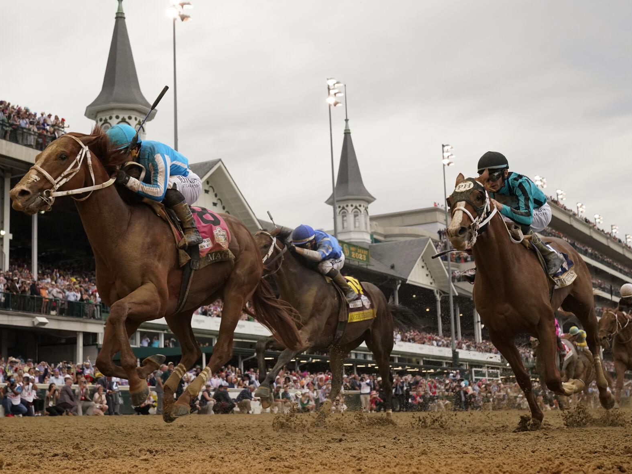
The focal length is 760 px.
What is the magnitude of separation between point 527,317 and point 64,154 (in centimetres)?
475

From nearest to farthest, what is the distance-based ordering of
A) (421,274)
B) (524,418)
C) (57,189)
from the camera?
(57,189), (524,418), (421,274)

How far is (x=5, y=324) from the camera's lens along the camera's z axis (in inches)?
868

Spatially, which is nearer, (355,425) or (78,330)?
(355,425)

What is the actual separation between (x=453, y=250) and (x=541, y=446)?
2.42 meters

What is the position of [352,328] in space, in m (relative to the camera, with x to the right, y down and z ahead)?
(0.54, 1.36, 11.27)

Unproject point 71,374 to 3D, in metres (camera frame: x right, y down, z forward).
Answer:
(-6.27, 3.53, 19.27)

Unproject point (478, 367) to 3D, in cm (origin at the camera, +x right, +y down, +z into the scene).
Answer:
(1007, 809, 4709)

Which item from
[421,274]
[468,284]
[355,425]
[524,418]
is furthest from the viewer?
[468,284]

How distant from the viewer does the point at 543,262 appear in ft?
27.1

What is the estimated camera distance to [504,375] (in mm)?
34814

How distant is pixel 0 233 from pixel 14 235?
12587 mm

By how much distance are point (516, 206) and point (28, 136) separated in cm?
1974

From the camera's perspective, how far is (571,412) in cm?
883

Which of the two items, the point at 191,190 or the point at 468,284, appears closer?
the point at 191,190

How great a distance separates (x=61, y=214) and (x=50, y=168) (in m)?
25.5

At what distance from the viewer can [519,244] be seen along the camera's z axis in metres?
8.08

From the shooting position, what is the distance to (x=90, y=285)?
86.5 feet

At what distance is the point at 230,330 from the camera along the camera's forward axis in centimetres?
777

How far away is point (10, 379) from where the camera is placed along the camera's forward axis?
16.5 m

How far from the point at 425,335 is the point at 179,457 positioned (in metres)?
40.8

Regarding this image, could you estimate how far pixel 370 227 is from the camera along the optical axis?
241ft
